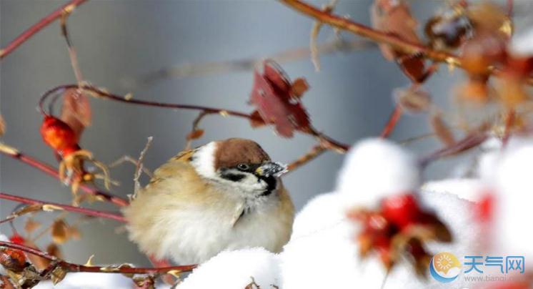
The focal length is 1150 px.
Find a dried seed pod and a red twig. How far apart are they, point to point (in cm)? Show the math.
Dried seed pod: pixel (447, 31), depth ≈ 40.5 cm
Red twig: pixel (178, 106), depth ≈ 42.3 cm
Gap in the image plane ≈ 10.0 cm
Depth gap = 42.3 − 40.5 = 1.8 cm
Total distance = √(gap in the image plane² + depth gap²) = √(10.0² + 1.8²) = 10.2 cm
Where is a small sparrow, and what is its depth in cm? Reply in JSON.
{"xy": [212, 204], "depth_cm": 51.4}
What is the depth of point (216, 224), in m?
0.504
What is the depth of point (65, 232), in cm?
47.2
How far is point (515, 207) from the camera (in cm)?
27.9
